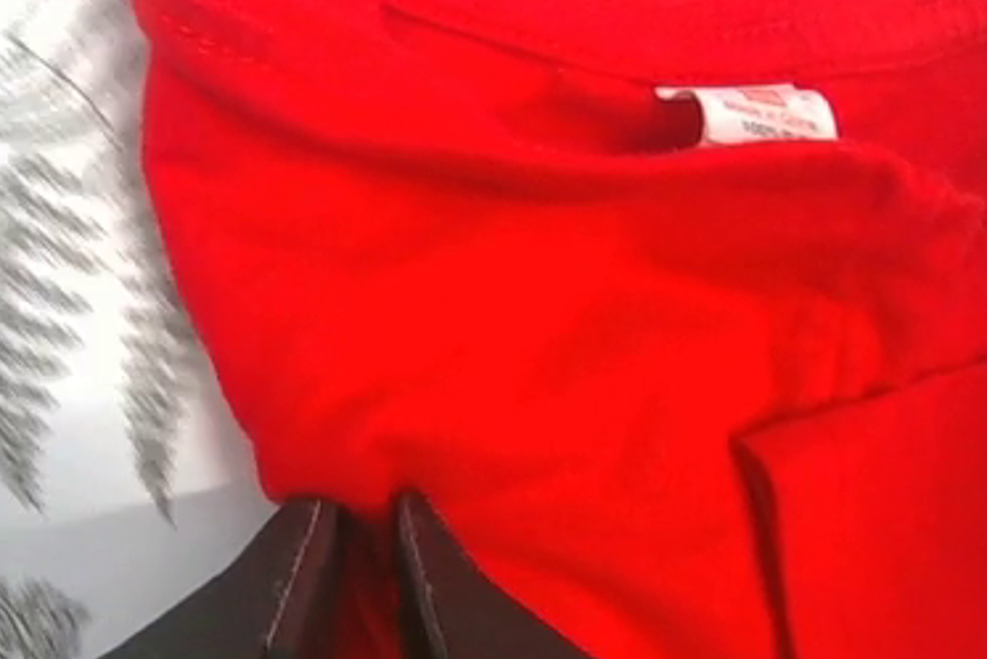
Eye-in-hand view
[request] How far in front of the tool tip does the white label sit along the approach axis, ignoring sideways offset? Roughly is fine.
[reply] 51 mm.
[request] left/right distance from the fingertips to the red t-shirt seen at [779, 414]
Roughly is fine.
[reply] 65 mm to the right.
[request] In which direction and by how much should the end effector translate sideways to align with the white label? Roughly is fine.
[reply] 61 mm to the right.
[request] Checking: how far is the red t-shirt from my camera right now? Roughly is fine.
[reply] 159 mm.
